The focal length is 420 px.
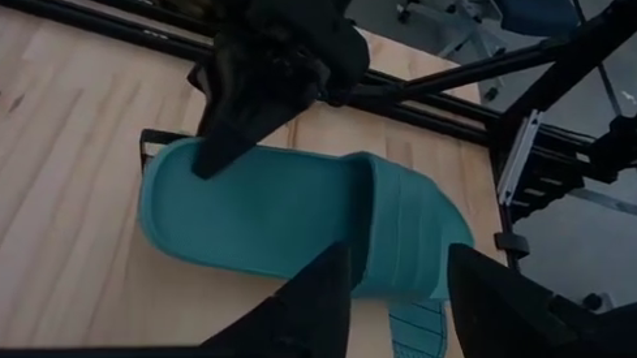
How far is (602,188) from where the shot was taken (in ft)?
7.135

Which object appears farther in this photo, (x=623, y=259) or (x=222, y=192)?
(x=623, y=259)

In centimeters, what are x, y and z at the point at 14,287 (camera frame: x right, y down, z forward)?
(-27.0, 9.7, 40.0)

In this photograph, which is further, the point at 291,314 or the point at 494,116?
the point at 494,116

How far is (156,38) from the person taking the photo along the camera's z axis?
0.585 meters

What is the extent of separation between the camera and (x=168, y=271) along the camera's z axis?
0.297 m

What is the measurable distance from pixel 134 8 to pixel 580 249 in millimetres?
2042

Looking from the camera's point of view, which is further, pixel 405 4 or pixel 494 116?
pixel 405 4

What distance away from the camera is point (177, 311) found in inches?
11.31

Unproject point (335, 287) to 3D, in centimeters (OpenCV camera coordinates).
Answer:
(0.3, 2.1, 8.0)

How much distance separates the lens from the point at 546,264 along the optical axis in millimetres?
1762

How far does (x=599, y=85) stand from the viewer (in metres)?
2.736

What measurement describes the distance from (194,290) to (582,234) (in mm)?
2148

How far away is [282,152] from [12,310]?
28.1cm

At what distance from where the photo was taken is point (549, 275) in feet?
5.696

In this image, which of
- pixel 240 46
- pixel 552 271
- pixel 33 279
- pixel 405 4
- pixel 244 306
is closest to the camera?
pixel 240 46

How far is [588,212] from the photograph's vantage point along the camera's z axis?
6.651 feet

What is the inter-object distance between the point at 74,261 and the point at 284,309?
42.6 centimetres

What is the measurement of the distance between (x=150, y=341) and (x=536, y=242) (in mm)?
1891

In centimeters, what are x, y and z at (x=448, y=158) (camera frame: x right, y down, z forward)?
(21.0, -3.3, 66.1)

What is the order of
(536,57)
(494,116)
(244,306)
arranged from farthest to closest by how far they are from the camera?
(494,116) > (536,57) > (244,306)

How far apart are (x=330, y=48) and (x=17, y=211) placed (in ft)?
1.223

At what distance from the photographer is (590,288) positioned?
1.767 metres
